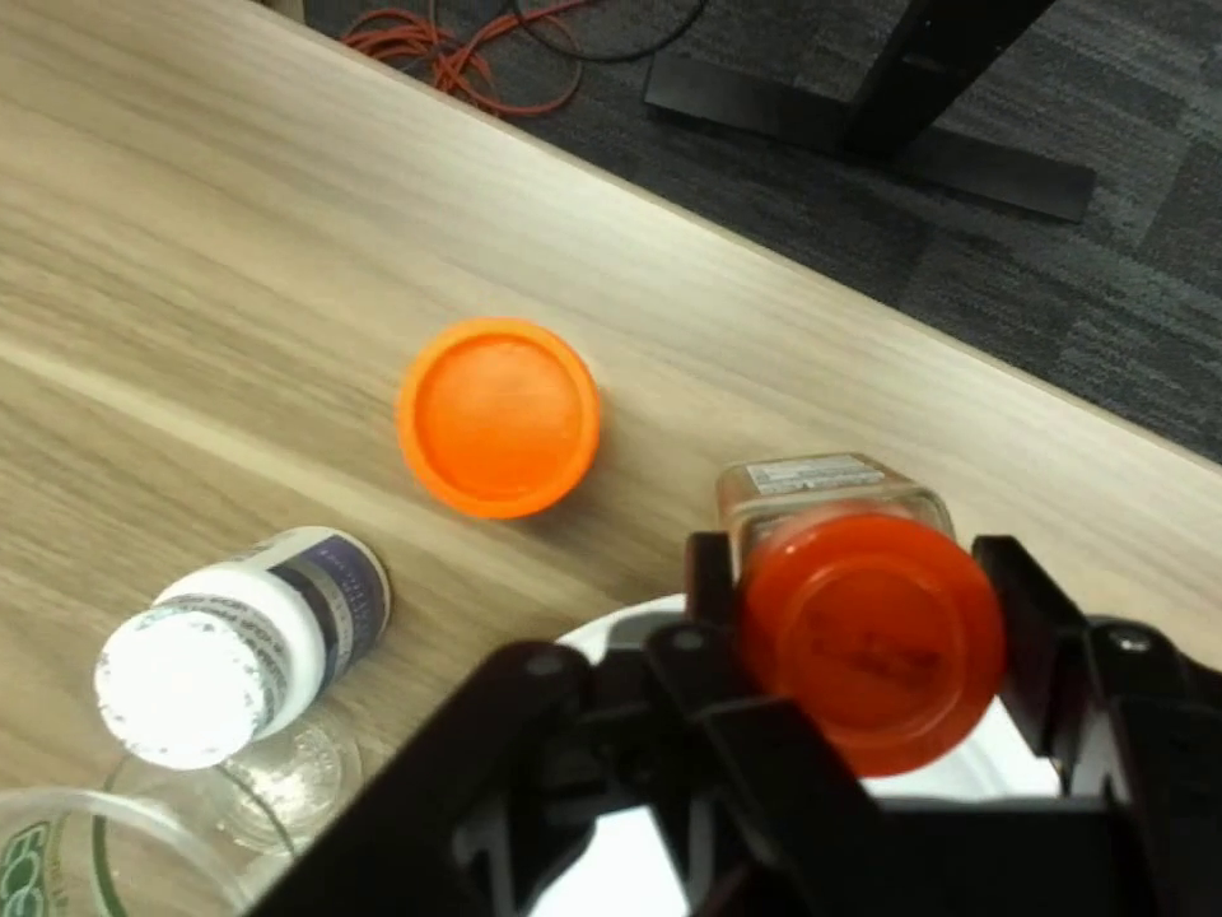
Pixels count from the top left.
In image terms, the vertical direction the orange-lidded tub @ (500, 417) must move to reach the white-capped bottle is down.
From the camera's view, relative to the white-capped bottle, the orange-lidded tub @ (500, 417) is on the right.
